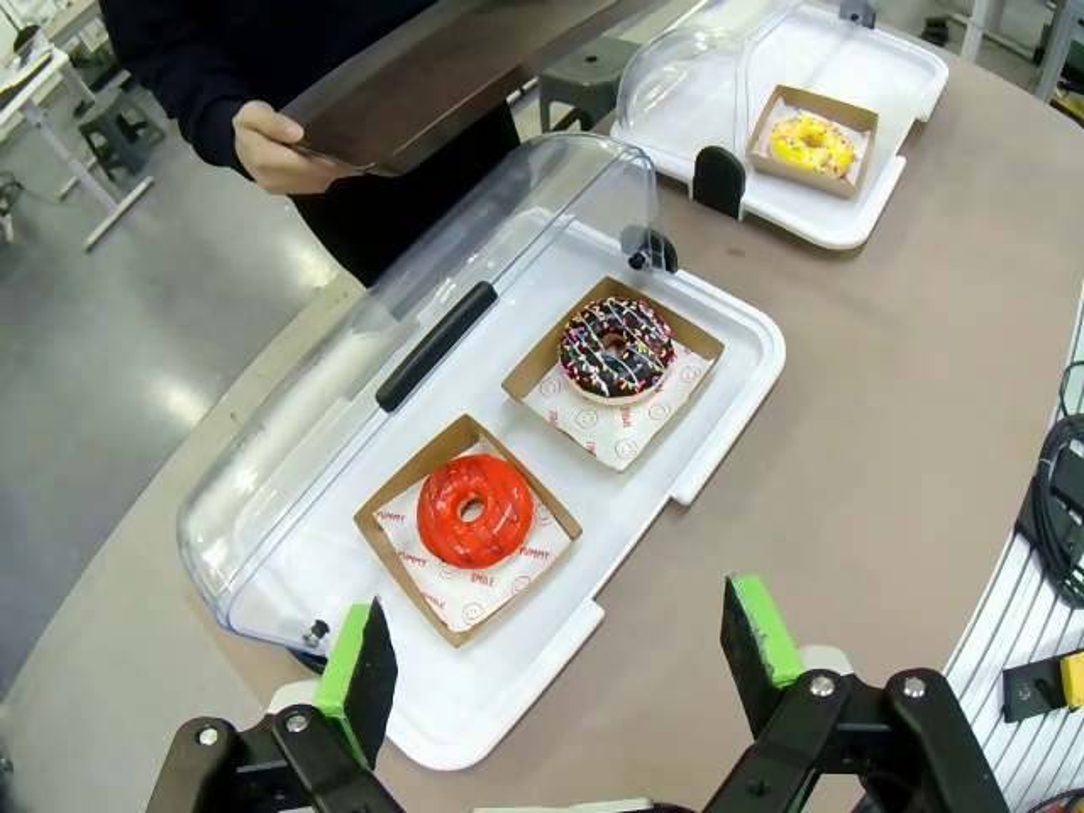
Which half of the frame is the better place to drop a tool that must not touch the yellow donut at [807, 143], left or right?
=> left
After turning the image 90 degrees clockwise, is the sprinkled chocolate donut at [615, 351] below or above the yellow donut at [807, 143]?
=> above
